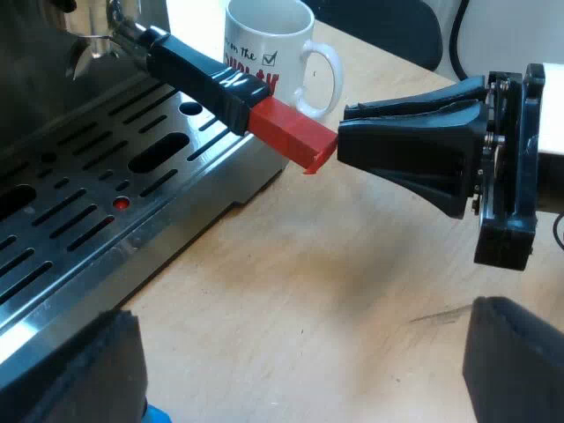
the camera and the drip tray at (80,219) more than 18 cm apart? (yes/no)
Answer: yes
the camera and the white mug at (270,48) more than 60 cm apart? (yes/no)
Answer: no
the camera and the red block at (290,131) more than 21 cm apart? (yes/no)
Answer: yes
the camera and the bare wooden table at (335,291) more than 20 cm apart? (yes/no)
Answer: yes
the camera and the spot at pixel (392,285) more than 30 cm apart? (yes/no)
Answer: yes
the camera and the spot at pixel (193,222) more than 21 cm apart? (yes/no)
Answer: yes
